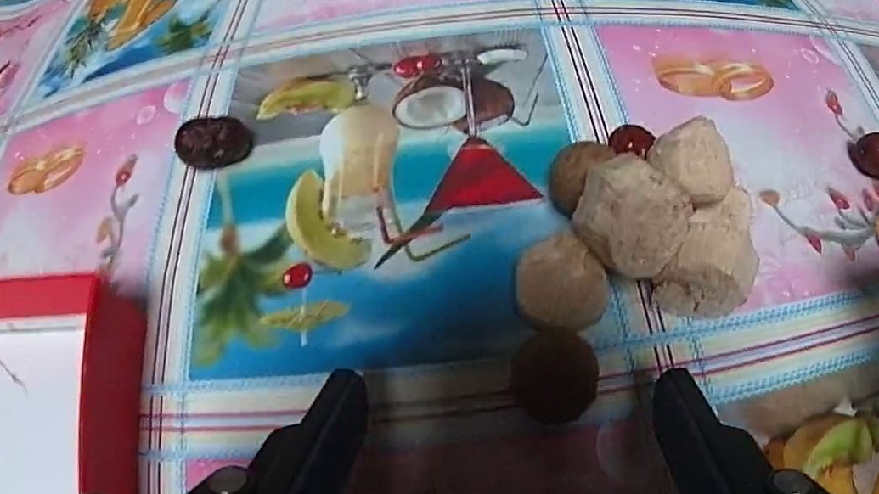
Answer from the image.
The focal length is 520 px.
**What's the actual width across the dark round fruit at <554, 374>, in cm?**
I'd say 2.0 centimetres.

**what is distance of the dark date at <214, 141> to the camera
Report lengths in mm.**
Depth: 150 millimetres.

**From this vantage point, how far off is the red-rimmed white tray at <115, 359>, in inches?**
About 4.4 inches.

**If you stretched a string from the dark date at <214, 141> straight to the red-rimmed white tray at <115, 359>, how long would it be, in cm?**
approx 7.7 centimetres

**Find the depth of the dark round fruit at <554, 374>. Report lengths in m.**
Depth: 0.114 metres.

